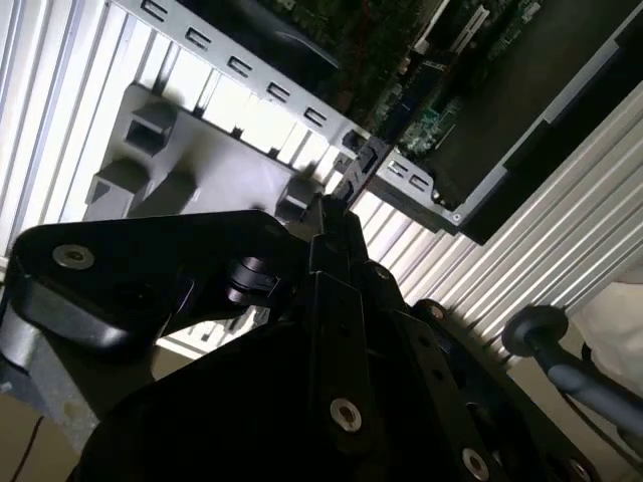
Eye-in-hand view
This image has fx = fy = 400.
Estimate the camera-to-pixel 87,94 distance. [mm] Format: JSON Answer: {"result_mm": 358}
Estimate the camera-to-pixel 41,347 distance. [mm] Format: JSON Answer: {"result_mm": 66}
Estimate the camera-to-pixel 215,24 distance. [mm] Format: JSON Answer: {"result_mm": 191}
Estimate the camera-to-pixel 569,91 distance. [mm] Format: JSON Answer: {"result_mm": 208}
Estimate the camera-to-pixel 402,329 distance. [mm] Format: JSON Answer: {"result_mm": 90}
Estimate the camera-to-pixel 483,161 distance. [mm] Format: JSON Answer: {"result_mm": 252}
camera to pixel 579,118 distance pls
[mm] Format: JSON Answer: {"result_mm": 212}
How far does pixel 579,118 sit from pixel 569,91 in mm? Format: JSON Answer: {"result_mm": 16}
